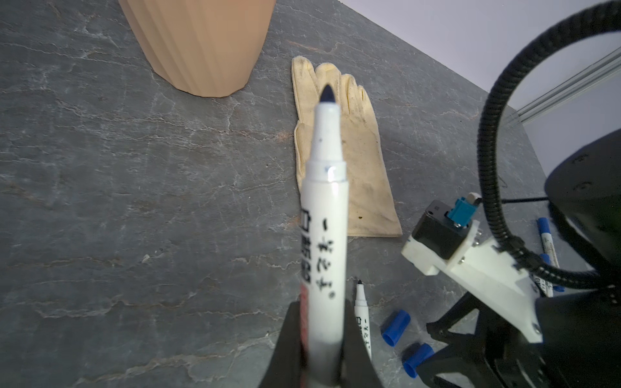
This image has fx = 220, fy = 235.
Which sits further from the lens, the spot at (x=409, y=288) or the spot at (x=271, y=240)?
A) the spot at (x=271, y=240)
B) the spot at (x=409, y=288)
B
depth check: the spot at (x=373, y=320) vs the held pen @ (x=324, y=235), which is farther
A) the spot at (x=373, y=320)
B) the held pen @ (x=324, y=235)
A
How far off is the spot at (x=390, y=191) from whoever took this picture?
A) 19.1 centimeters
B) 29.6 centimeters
B
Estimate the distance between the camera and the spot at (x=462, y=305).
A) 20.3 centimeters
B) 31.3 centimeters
A
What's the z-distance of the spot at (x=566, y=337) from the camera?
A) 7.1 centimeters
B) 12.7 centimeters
B
